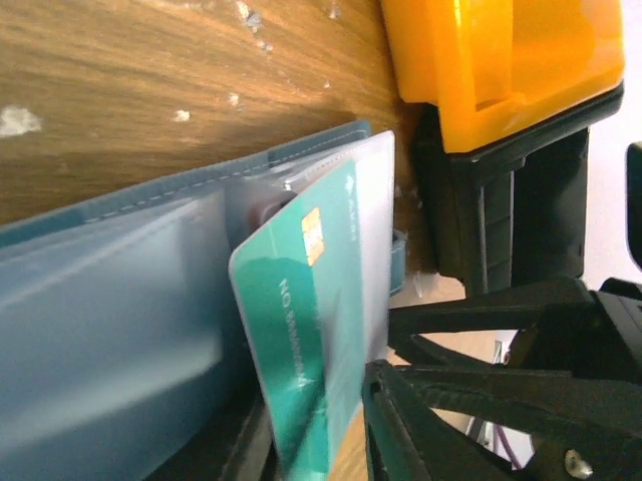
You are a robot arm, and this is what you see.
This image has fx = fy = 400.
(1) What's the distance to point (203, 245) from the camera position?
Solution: It's about 7.2 cm away.
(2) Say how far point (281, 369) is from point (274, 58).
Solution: Just about 7.2 cm.
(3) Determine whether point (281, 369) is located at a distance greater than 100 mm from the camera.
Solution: no
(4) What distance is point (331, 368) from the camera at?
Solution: Depth: 9.9 cm.
